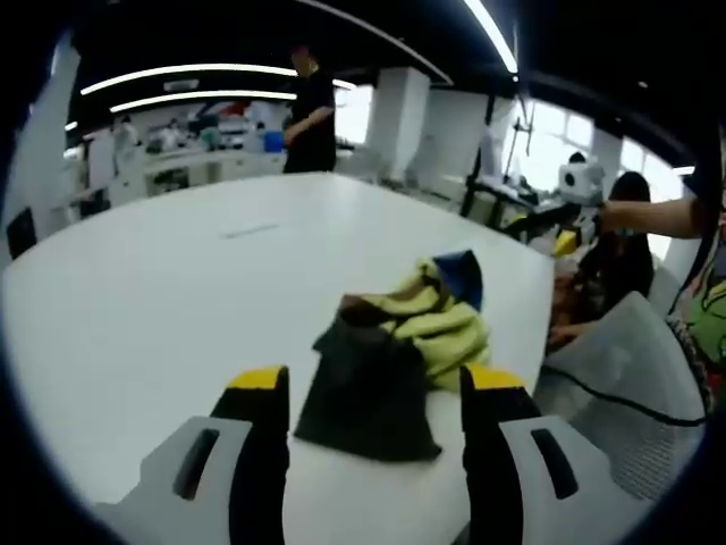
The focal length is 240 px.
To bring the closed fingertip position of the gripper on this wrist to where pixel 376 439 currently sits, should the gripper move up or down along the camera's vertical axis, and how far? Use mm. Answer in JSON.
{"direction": "down", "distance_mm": 95}

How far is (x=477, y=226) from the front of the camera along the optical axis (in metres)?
0.78

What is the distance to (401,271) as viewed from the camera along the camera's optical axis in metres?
0.42

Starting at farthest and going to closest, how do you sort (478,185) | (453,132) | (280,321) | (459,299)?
1. (453,132)
2. (478,185)
3. (459,299)
4. (280,321)

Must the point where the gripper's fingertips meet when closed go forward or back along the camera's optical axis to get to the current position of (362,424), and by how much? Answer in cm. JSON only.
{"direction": "forward", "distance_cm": 5.2}

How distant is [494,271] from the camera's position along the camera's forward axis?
18.98 inches

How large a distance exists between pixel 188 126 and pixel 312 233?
5906mm

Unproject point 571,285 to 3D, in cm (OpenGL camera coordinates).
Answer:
(82.4, -7.5, -74.8)

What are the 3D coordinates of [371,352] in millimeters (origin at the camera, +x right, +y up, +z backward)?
(-1, -73, -198)

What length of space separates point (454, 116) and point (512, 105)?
124.1 cm

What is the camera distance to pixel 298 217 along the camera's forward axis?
0.58 m

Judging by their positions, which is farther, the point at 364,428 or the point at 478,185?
the point at 478,185

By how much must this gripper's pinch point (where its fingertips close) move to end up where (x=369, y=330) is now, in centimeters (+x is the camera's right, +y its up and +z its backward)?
(0.0, -0.8, -9.2)

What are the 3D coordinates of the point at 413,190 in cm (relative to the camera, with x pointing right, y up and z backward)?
(66.3, 125.1, -374.2)

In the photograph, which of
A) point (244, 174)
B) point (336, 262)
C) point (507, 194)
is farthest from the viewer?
point (244, 174)

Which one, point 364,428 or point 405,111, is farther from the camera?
point 405,111

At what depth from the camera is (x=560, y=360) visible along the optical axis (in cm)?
23.5

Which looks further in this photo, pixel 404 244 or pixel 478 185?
pixel 478 185

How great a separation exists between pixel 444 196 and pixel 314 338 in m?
4.50

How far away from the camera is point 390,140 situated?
12.468 ft

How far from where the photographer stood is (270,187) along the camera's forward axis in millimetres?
826

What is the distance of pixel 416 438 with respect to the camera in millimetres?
169

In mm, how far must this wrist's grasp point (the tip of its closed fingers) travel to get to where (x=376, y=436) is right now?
103

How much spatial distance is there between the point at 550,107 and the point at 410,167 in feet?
10.35

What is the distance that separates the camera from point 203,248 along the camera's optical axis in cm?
38.7

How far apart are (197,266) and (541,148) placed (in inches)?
194.02

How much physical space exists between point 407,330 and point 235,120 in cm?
622.2
